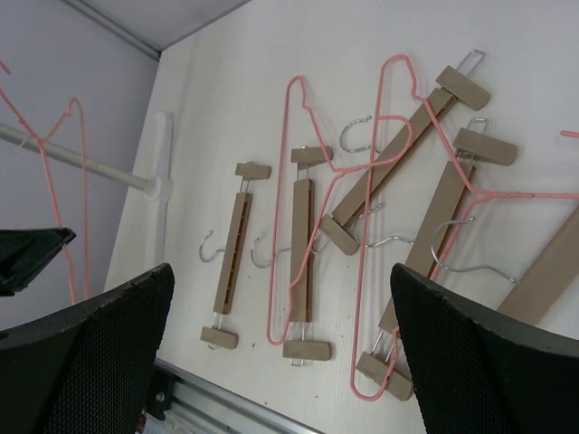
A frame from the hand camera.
1. Scanning this image left to right, as in English, would you reach the silver hook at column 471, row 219 after or before the centre?
After
2. Taking leftward in the camera view as positive, is the sideways position of the wooden bar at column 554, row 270 minus that of the gripper positive or negative?
Negative
